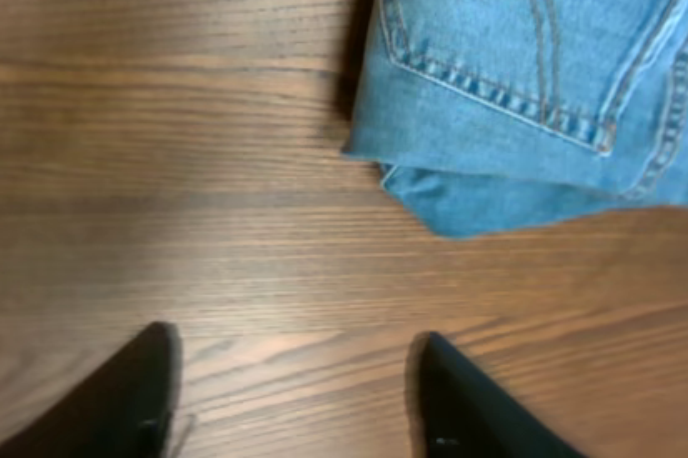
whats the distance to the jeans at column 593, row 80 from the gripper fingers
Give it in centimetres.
21.4 centimeters.
